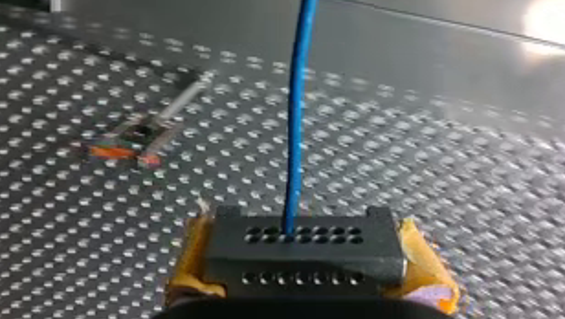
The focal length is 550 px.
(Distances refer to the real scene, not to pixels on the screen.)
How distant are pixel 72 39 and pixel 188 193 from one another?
0.15 metres

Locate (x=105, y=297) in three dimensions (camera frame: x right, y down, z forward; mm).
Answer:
(-159, 124, 501)

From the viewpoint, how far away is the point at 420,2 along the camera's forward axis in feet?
1.26

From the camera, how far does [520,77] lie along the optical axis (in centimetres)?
39.5

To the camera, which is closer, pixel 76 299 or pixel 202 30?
pixel 202 30

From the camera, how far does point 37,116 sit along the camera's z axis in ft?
1.46

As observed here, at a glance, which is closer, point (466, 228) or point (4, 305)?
point (466, 228)

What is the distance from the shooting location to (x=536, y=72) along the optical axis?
1.289 feet

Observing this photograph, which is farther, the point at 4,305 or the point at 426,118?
the point at 4,305

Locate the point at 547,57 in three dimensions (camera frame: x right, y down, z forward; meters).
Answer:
(0.188, -0.072, 0.388)

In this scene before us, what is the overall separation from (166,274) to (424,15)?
302 millimetres

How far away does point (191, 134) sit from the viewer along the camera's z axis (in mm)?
440

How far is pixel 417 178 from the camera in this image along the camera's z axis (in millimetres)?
432

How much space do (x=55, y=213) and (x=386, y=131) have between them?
0.936 ft

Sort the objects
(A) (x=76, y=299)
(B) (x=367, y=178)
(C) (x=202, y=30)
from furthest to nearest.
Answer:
(A) (x=76, y=299) > (B) (x=367, y=178) > (C) (x=202, y=30)

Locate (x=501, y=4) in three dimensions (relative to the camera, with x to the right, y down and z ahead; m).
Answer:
(0.152, -0.107, 0.380)

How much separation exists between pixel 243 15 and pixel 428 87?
0.14 metres

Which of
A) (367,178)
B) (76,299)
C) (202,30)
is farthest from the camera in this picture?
(76,299)

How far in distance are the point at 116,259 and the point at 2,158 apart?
0.12m

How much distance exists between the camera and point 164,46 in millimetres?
416

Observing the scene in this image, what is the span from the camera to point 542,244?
0.44 metres

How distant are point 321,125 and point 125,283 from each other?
0.23 meters

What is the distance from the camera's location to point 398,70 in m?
0.40
